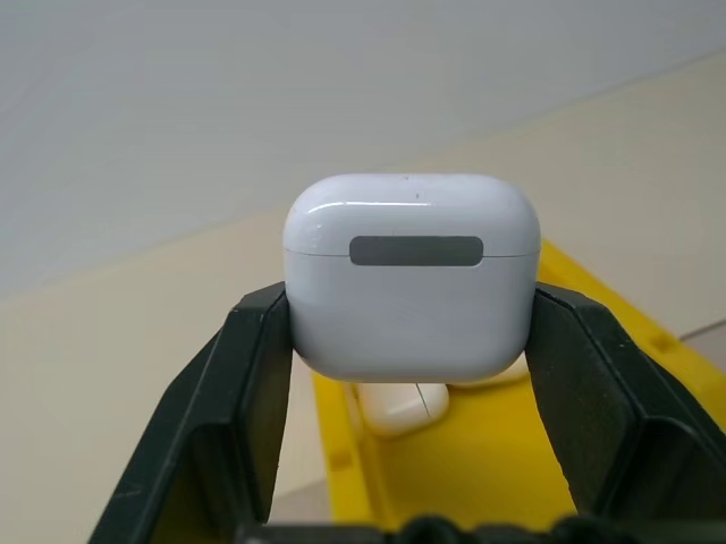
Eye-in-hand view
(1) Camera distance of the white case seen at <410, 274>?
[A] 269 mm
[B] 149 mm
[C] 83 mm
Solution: [C] 83 mm
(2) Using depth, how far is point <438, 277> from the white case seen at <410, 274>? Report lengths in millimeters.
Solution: 5 mm
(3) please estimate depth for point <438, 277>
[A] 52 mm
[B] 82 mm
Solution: [B] 82 mm
